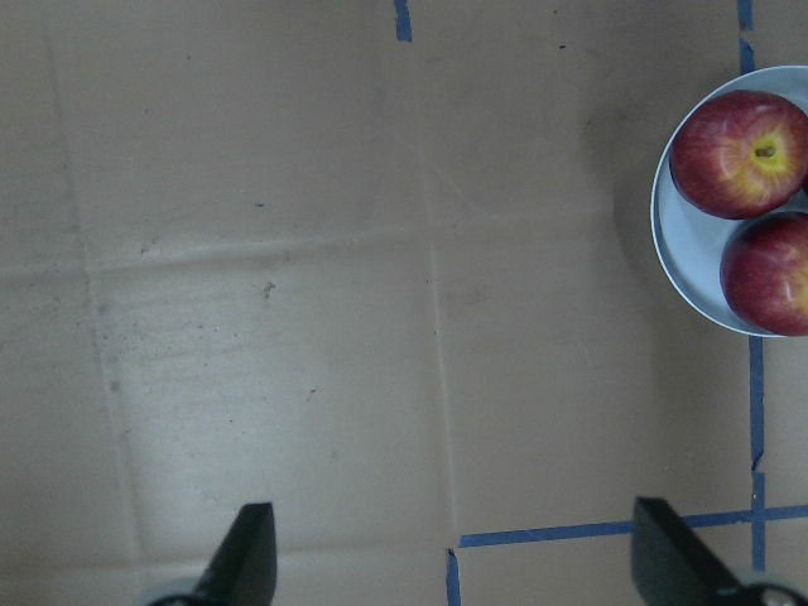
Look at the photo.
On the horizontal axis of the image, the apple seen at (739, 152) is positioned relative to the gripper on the right.
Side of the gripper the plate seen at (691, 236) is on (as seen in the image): right
